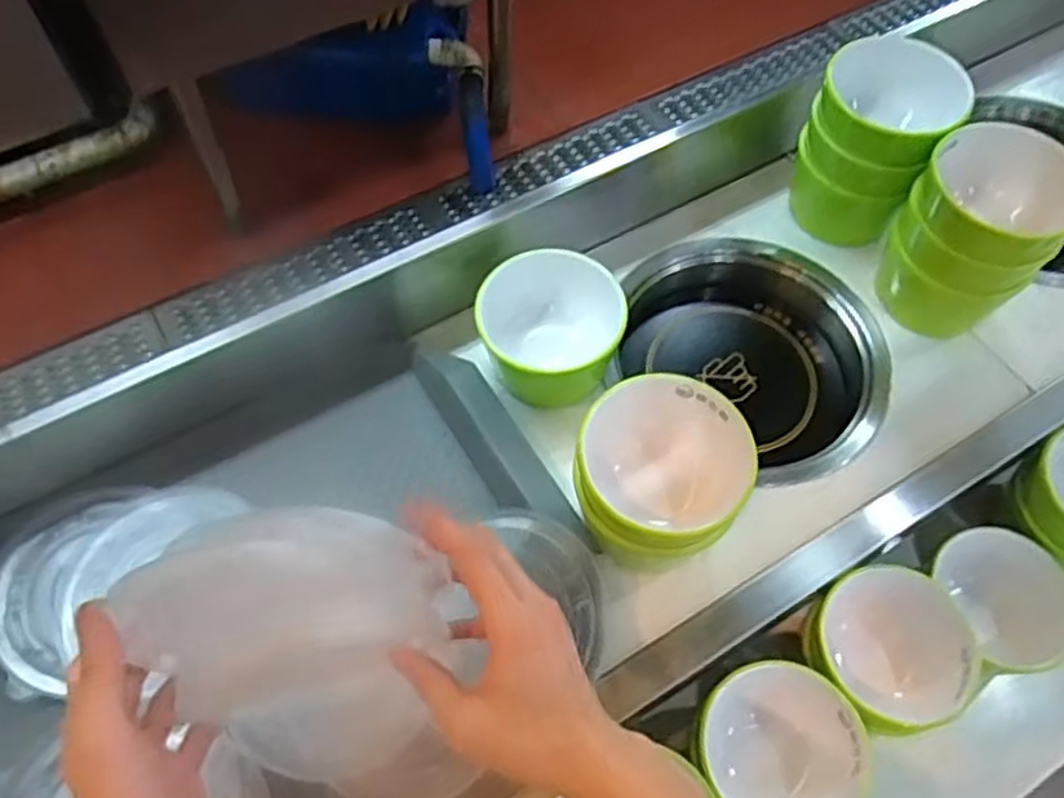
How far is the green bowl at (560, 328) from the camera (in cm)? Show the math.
Endpoints: (551, 248), (551, 408)
Physical span ~ 12.1 cm
Span in the image = 408 - 248 = 160 px
Focal length ~ 810 px
Depth = focal length * physical span / span in the image = 810 * 12.1 / 160 = 61.3 cm
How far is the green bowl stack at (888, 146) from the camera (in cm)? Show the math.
Endpoints: (934, 45), (799, 227)
Physical span ~ 18.8 cm
Span in the image = sqrt((934 - 799)**2 + (227 - 45)**2) = 227 px
Depth = focal length * physical span / span in the image = 810 * 18.8 / 227 = 67.1 cm
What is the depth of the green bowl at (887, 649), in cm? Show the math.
Endpoints: (897, 565), (897, 735)
Physical span ~ 12.2 cm
Span in the image = 735 - 565 = 170 px
Depth = focal length * physical span / span in the image = 810 * 12.2 / 170 = 58.1 cm
